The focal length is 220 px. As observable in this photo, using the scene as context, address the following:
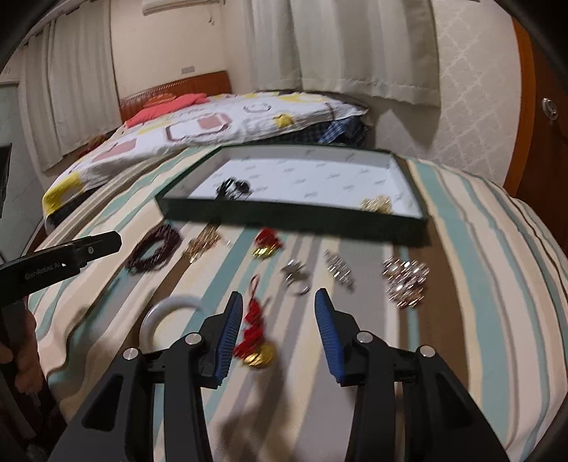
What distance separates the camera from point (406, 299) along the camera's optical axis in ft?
0.490

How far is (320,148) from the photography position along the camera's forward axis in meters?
0.357

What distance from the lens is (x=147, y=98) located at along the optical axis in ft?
5.896

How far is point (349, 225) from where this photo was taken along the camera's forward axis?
206 mm

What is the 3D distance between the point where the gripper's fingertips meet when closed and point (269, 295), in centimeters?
4.5

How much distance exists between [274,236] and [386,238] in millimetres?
115

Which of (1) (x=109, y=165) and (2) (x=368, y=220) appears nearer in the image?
(2) (x=368, y=220)

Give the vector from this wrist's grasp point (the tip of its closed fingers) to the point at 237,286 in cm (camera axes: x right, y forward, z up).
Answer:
(-3.5, 5.3, 0.0)

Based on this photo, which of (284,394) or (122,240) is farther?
(122,240)

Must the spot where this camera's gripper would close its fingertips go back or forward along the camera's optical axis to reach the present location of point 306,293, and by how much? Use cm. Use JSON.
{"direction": "forward", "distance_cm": 4.3}

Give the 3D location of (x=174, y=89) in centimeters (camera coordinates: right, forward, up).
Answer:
(-121.8, 189.4, 183.0)

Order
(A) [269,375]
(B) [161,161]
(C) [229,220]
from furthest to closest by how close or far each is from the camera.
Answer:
(B) [161,161]
(C) [229,220]
(A) [269,375]

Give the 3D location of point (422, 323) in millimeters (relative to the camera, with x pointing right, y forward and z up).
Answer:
(114, 136, -62)

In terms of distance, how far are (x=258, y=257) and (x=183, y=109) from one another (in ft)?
6.925

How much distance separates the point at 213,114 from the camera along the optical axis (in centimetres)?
77.8

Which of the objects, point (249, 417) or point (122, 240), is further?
point (122, 240)

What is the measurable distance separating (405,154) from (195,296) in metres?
1.023

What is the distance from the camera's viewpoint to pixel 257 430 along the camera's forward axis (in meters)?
0.095

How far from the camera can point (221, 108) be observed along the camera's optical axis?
87.1 cm

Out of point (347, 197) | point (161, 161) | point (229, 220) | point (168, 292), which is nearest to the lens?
point (168, 292)

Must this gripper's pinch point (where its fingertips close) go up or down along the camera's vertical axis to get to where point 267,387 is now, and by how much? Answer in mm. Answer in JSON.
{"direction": "down", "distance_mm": 55}

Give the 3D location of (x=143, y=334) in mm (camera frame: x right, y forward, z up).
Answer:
(-109, 142, -74)

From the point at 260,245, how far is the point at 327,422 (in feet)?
0.542

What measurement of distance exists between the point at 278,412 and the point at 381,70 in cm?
108.8

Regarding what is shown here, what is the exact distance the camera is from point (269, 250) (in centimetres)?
20.7

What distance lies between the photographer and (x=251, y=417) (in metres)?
0.102

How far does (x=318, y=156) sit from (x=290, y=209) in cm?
20.8
